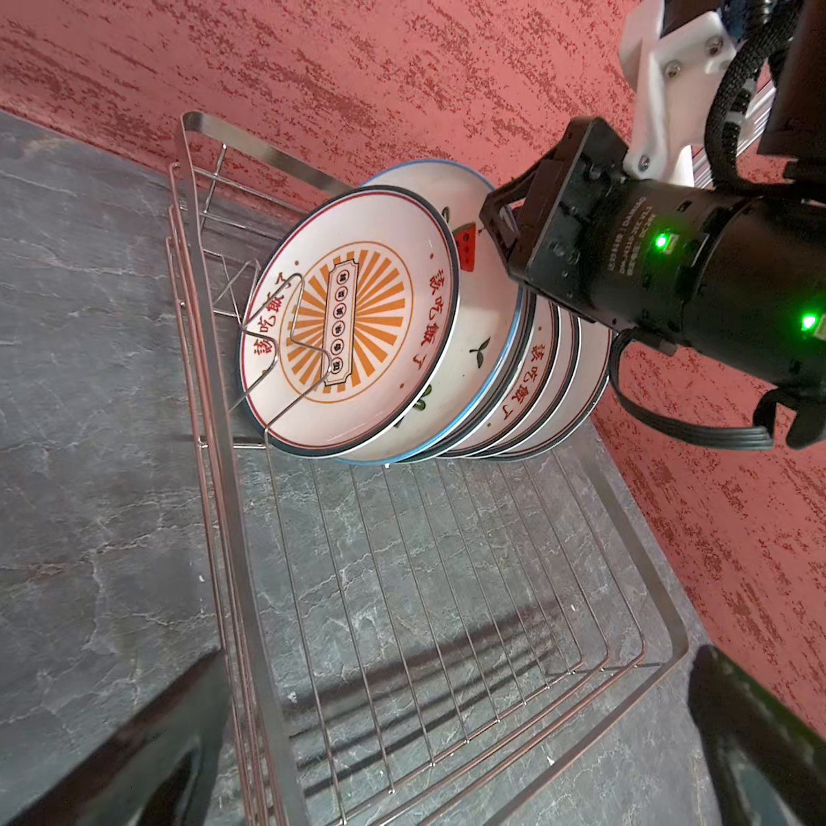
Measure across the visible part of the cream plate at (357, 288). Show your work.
Real span ≈ 17.5 cm
Opposite edges: (269, 436), (432, 206)
Apparent span = √((432 − 269)² + (436 − 206)²) = 282 px
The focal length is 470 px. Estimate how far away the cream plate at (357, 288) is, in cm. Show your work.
Depth = focal length × real span / apparent span = 470 × 17.5 / 282 = 29.2 cm
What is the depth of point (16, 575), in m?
0.21
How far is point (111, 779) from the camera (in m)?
0.06
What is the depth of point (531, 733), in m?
0.35
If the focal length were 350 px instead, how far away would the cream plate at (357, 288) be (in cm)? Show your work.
Depth = focal length × real span / apparent span = 350 × 17.5 / 282 = 21.7 cm
